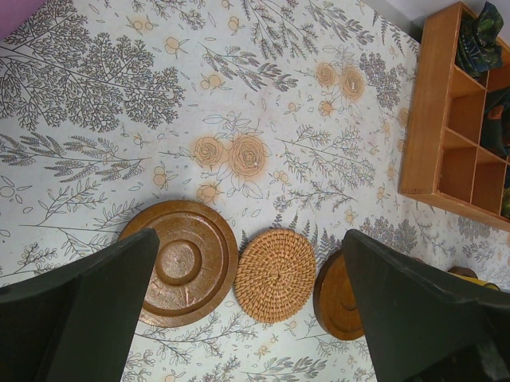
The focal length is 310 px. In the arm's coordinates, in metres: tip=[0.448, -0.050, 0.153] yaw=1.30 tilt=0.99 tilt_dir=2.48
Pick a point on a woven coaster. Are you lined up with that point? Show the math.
Woven coaster: pixel (275, 278)
Going straight down, the gripper lands at: (174, 218)
Error right in the image ≈ 0.104 m
Error up in the image ≈ -0.065 m
Image right, in the arm's axes = (cos(yaw), sin(yaw)) = (cos(1.30), sin(1.30)) = (0.267, 0.964)
Image up, in the arm's axes = (-sin(yaw), cos(yaw)) = (-0.964, 0.267)
Move = error right × image right + error up × image up = 0.104 × (0.267, 0.964) + (-0.065) × (-0.964, 0.267) = (0.090, 0.083) m
New position = tip + move = (0.448, -0.050) + (0.090, 0.083) = (0.538, 0.033) m
Distance to move = √(0.090² + 0.083²) = 0.122 m
Lined up (within 0.02 m)? 0.122 ≥ 0.02, so no
